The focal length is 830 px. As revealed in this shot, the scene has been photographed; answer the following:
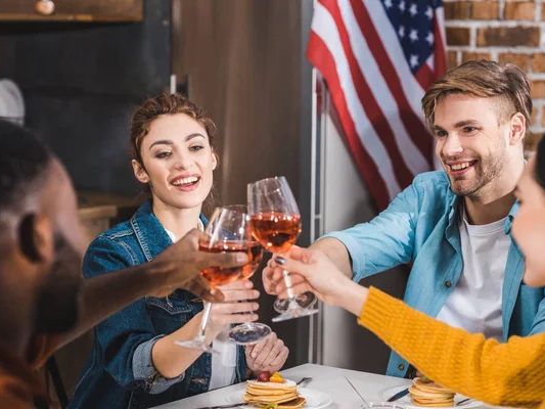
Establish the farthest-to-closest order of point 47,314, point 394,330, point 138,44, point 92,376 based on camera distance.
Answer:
point 138,44
point 92,376
point 394,330
point 47,314

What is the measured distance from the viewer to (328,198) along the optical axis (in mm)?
3150

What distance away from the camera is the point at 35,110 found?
4.18 m

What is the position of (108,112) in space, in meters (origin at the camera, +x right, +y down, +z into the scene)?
(-0.75, -0.42, 3.85)

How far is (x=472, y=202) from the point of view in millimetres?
2389

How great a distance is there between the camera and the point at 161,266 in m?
1.51

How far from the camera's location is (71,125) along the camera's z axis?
405 cm

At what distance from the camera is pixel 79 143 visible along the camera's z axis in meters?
4.02

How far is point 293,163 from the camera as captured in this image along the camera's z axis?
3.09 m

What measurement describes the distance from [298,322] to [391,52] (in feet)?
3.55

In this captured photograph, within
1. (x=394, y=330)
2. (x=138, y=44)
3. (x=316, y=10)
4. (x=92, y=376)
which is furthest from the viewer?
(x=138, y=44)

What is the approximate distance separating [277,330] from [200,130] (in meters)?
1.21

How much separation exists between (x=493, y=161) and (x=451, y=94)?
0.73 feet

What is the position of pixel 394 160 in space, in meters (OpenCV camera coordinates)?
(0.47, -0.17, 3.20)

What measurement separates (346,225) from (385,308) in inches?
66.8

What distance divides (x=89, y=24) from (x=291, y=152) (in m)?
1.32

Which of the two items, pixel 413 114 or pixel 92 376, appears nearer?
pixel 92 376

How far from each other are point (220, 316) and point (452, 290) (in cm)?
95

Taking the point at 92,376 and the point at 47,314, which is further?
the point at 92,376

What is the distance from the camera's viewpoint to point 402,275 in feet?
10.8

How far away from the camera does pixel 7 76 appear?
13.9 feet

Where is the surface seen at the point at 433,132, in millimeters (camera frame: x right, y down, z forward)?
(483, -217, 2502)

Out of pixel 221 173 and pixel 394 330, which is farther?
pixel 221 173
